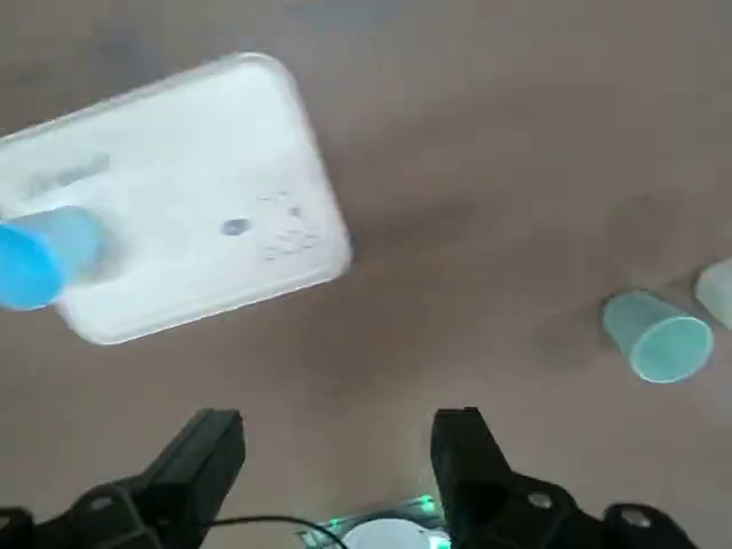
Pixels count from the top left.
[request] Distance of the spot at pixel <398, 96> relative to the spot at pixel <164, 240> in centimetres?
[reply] Around 26.7 centimeters.
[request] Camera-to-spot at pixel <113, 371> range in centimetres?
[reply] Around 50.2 centimeters.
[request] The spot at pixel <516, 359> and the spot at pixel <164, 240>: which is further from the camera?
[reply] The spot at pixel <516, 359>.
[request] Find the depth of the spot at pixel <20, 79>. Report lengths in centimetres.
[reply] Around 37.7 centimeters.
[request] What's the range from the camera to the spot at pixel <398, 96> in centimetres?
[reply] Around 39.8 centimeters.
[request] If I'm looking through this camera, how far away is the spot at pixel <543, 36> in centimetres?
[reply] Around 38.2 centimeters.
